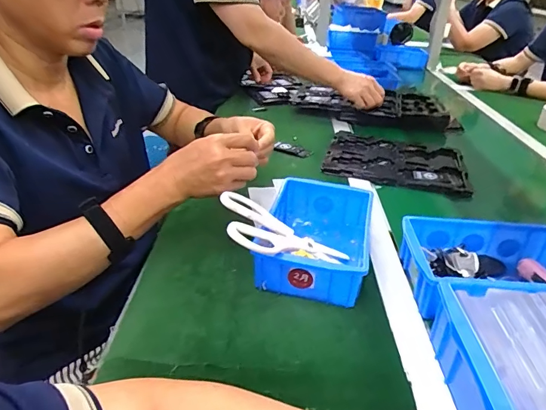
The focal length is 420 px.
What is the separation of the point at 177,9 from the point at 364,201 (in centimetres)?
65.9

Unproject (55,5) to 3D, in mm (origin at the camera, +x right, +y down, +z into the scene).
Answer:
(-268, -245, 516)

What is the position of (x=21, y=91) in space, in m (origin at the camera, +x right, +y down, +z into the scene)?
(-0.318, -0.143, 0.530)

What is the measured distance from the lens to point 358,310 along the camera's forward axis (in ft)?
1.59

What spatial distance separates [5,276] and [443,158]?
815mm

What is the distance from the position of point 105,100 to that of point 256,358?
0.50m

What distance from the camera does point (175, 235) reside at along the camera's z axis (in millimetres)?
605

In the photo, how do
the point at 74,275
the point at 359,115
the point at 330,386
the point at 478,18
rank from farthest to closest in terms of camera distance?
the point at 478,18 → the point at 359,115 → the point at 74,275 → the point at 330,386

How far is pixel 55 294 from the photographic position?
464 mm

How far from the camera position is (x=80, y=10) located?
53.2 cm

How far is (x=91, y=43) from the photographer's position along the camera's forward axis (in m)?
0.57

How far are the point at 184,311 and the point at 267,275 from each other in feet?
0.34

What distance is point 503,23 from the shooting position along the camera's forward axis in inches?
81.92

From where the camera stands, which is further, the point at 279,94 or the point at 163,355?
the point at 279,94

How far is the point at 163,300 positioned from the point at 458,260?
36.6 centimetres

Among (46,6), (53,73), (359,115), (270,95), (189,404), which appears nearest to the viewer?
(189,404)

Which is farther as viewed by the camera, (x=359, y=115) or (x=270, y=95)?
(x=270, y=95)

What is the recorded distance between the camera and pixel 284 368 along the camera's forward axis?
409 millimetres

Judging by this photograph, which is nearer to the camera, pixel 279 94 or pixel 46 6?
pixel 46 6

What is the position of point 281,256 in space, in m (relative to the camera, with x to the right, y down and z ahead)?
(0.009, 0.057, 0.462)

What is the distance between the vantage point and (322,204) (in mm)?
640

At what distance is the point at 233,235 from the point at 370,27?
1.59 metres

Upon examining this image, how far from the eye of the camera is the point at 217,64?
1.18 m
